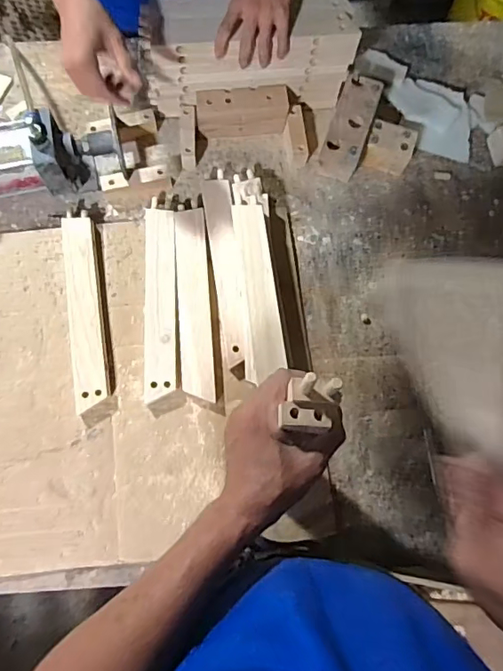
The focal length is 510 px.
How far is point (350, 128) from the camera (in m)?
0.760
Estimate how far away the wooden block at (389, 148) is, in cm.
80.5
